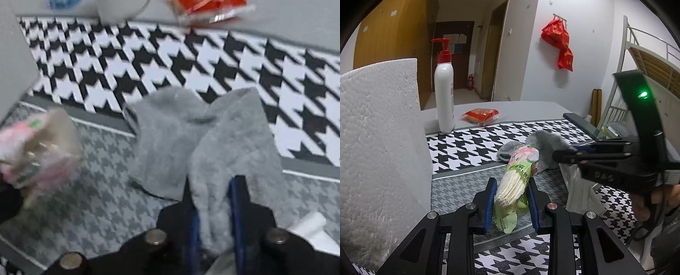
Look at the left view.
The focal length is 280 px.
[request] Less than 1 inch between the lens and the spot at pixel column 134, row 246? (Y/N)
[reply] N
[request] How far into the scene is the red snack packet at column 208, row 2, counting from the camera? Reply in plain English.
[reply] The depth of the red snack packet at column 208, row 2 is 9.2 inches.
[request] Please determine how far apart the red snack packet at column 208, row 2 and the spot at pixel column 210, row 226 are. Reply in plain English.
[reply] The straight-line distance between the red snack packet at column 208, row 2 and the spot at pixel column 210, row 226 is 8.2 inches.
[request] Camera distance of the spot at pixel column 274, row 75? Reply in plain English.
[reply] From the viewpoint of this photo, the spot at pixel column 274, row 75 is 8.0 inches away.
